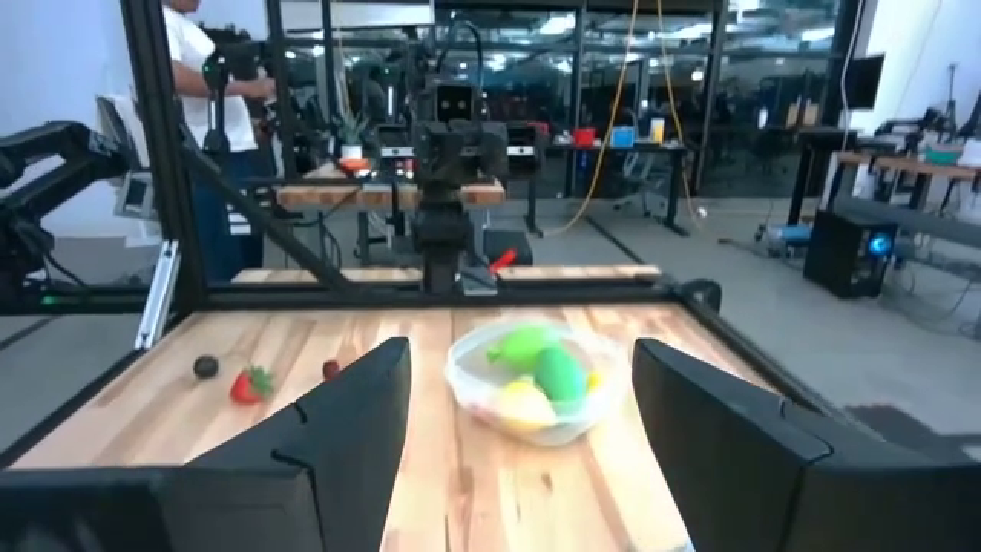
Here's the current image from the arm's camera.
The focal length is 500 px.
Looking at this frame, how far are the fingertips from the small green toy melon seen at (515, 351)?
Options: 0.71 m | 0.43 m

0.43 m

